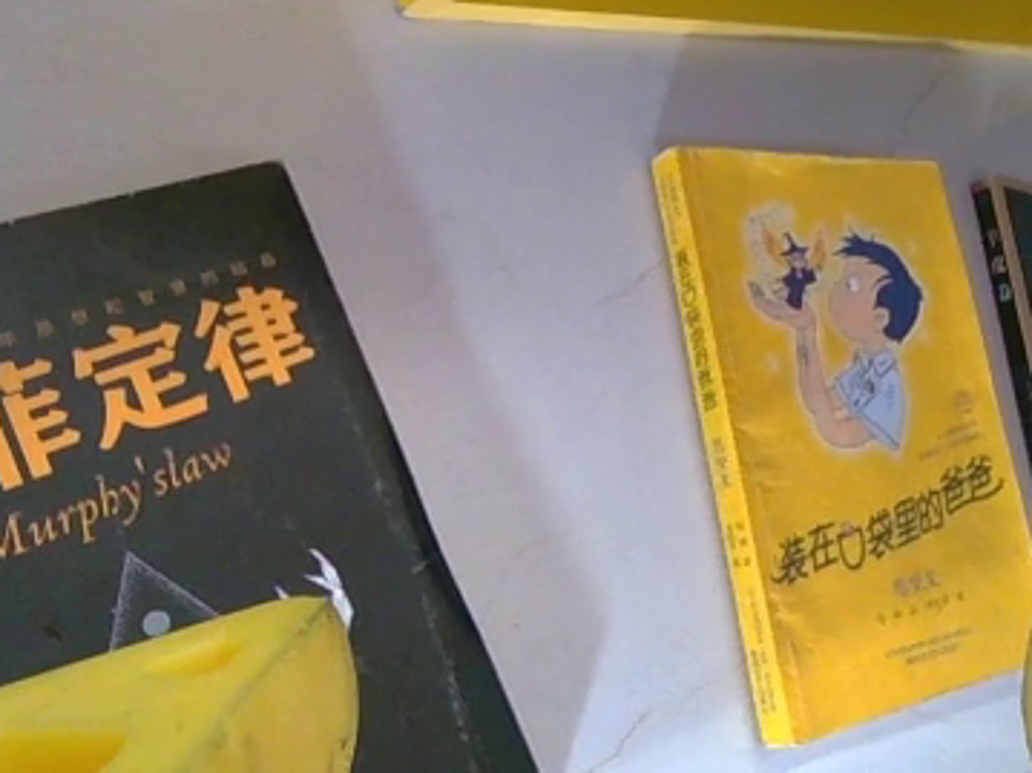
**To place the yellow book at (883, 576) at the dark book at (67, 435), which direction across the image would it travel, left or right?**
left

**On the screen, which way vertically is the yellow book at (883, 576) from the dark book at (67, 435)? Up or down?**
down

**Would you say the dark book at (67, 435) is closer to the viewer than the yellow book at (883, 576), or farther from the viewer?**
closer

